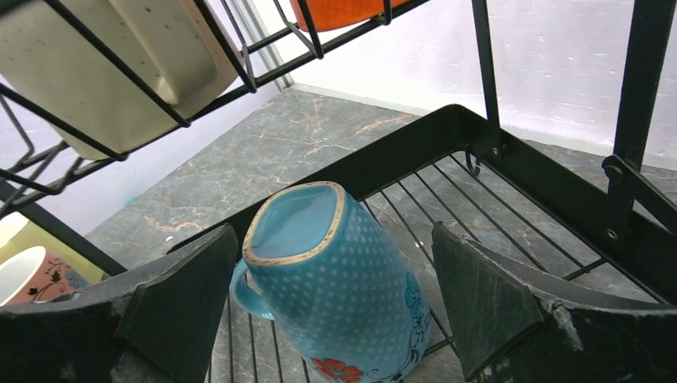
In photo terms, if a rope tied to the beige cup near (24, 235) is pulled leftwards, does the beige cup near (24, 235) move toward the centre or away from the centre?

away from the centre

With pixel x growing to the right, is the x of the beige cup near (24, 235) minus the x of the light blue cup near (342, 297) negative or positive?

negative

